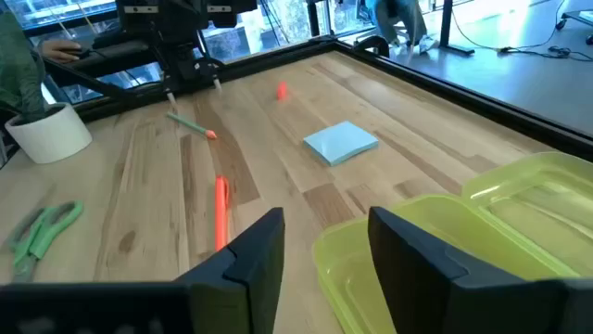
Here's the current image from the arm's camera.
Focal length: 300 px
1. How far do you have to raise or lower the gripper, in its own frame, to point straight at the green-handled scissors at (42, 225)? (Unit: cm) Roughly is fine.
down by 14cm
2. From the camera, how far is the green-handled scissors at (42, 225)? (Unit: cm) Roughly is fine.
36cm
3. The green-handled scissors at (42, 225), left or right of the fingertips, and how much? (Unit: cm) Roughly is fine.
left by 33cm
